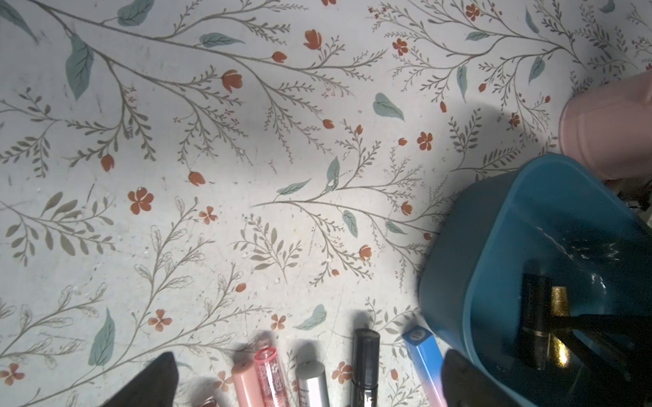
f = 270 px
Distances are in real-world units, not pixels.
Now find how far the spot at [545, 354] is from the spot at [362, 34].
31.6 cm

Using depth, how far is the spot at [368, 25] from the spot at [46, 69]?
23.8 cm

Give me the depth of the spot at [57, 212].
16.1 cm

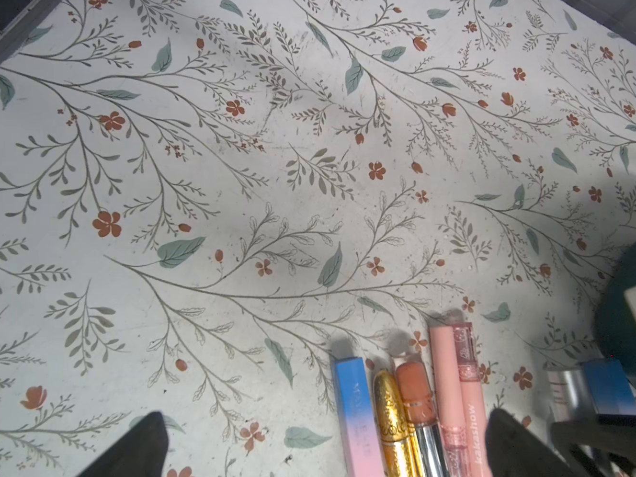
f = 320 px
Now find how far the spot at [289, 133] is from the spot at [8, 197].
19.8 cm

Using depth, how far is the spot at [248, 426] from the spot at [394, 333]?
11.8 cm

Give me the depth of the spot at [248, 426].
20.8 cm

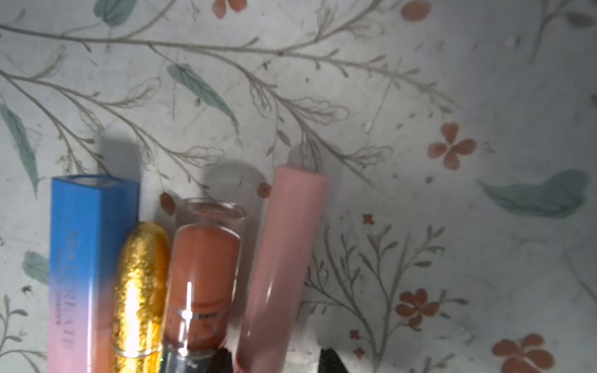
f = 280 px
Now find how far the spot at [292, 51] is from the spot at [588, 320].
11.9 cm

Using depth, how far is the spot at [563, 216] from the spot at [163, 260]?
12.2 cm

Give me the depth of the spot at [292, 51].
9.2 cm

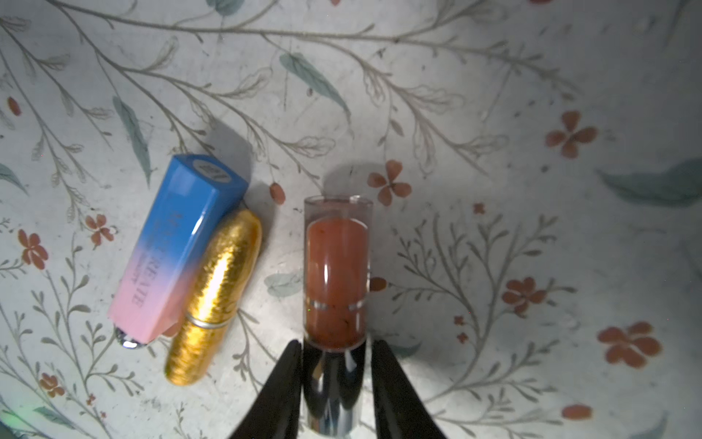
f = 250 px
Now find how far the spot at [182, 423] is from the spot at [117, 212].
10.4 cm

Using depth, how far is the spot at [132, 138] from the spot at [233, 70]?
5.3 cm

Give me the depth of the spot at [145, 50].
9.4 cm

